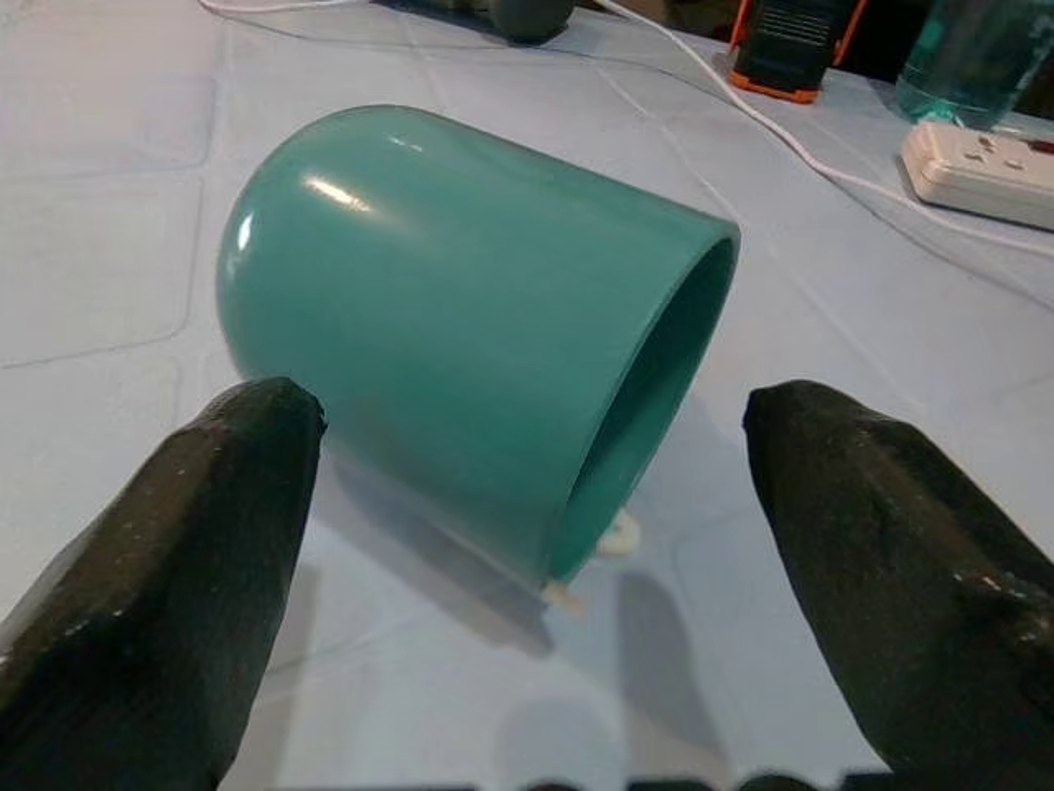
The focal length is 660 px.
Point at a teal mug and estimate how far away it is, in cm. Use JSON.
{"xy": [496, 312], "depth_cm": 10.4}
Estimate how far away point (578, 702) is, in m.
0.132
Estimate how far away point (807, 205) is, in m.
0.314
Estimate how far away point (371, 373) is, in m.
0.112
